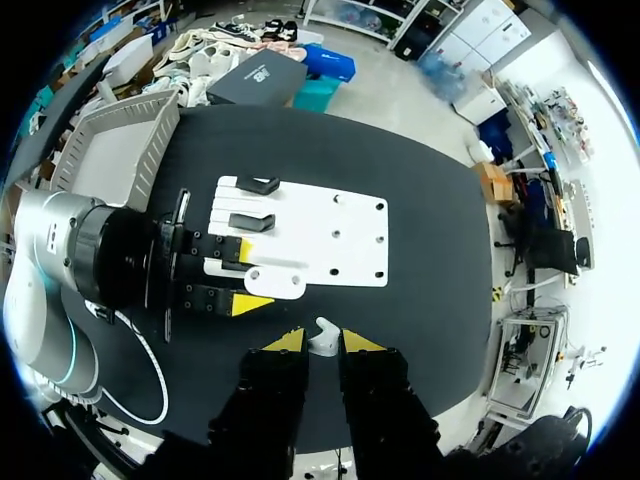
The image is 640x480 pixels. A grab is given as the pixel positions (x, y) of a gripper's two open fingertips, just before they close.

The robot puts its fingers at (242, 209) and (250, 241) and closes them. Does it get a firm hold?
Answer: Yes

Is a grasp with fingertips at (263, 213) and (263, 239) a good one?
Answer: Yes

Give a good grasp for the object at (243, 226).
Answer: [[251, 239], [253, 212]]

